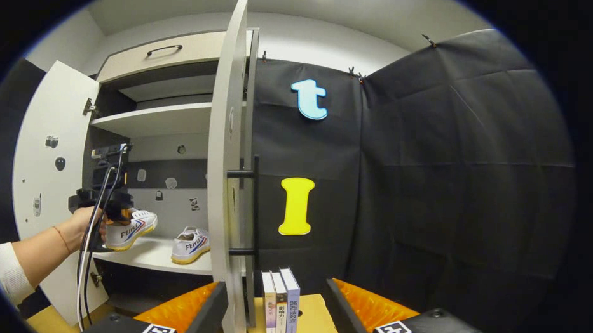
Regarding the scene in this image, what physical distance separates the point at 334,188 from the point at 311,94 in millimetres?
608

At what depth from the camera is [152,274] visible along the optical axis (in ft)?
1.787

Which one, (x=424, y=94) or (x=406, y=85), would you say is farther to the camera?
(x=406, y=85)

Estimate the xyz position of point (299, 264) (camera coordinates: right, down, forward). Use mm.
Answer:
(24, 577, 952)

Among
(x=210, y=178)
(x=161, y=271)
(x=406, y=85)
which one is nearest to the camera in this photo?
(x=210, y=178)

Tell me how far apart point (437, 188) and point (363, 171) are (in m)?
0.475

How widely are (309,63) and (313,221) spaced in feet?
3.523

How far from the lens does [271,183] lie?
96.8 cm

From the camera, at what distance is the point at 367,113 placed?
114.3cm

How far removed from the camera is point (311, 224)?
997 mm

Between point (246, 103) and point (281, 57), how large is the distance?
921mm

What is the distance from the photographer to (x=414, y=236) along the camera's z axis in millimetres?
715

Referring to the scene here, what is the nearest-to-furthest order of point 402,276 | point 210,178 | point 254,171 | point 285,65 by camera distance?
point 210,178 < point 254,171 < point 402,276 < point 285,65

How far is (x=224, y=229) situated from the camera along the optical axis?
180mm

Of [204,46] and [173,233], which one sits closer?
[204,46]

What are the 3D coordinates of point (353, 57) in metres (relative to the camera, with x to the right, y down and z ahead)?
(0.446, -0.952, 1.302)

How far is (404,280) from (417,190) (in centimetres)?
45.4

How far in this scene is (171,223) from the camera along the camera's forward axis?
0.626 m

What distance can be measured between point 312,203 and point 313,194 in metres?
0.055

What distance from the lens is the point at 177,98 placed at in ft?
2.209

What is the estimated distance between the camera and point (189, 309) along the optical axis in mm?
77

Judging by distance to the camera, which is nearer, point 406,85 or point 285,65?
point 406,85

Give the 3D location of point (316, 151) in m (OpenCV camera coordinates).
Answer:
(0.103, -0.087, 1.055)
